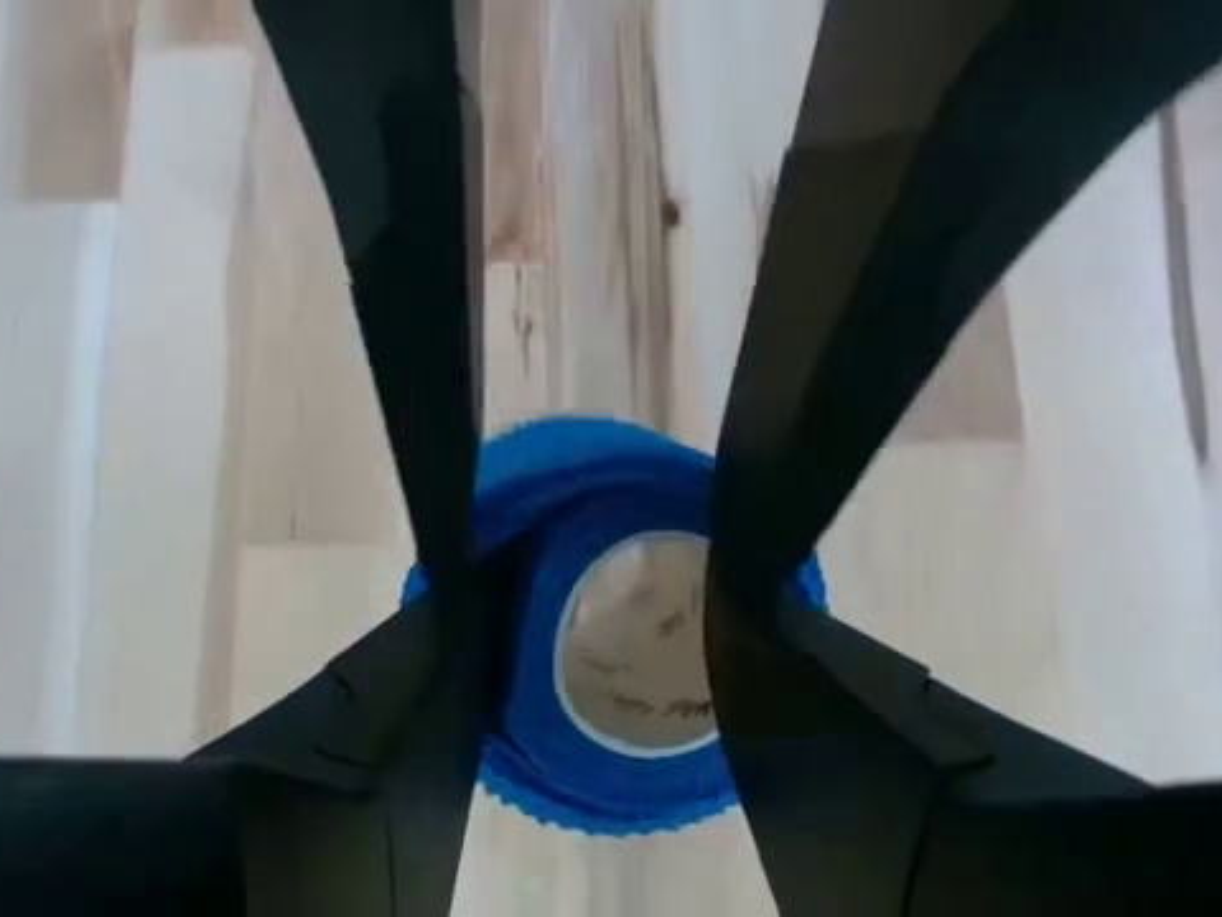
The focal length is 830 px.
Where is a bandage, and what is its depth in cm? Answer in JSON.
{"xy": [607, 635], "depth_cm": 10.7}
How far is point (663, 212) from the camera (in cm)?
24.6
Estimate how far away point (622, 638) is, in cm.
10.7
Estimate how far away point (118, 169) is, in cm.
25.9
